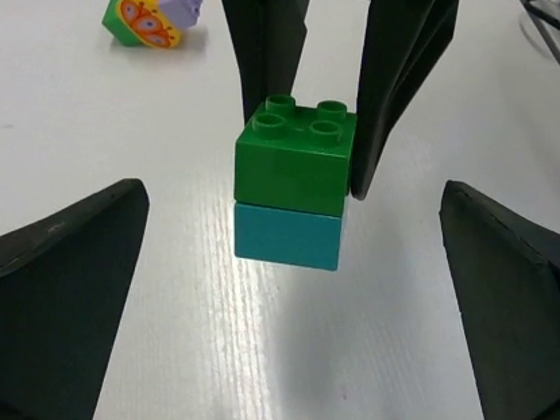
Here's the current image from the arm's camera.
In the pointing direction, the distance still to close between the jaws and the small green lego at (294, 149) is 0.012 meters.
To line the gripper up with the small green lego at (294, 149), it needs to move 0.001 meters right.
